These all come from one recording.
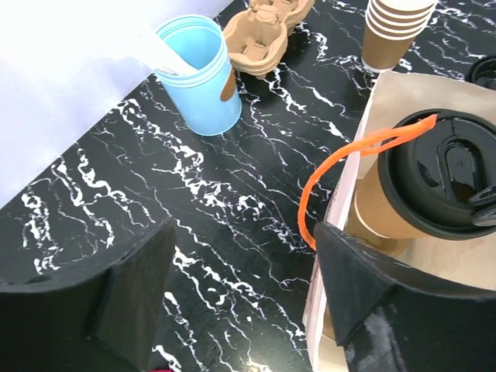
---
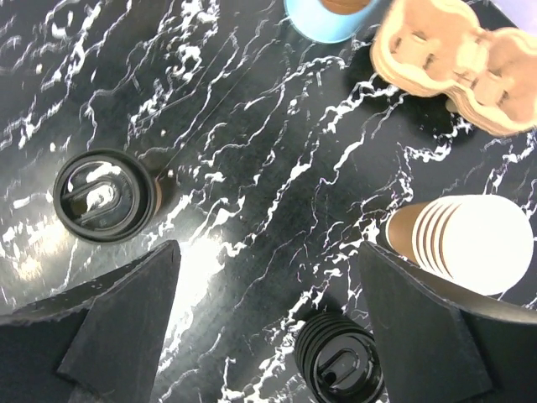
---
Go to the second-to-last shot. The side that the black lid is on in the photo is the right.
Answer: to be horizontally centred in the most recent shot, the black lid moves right.
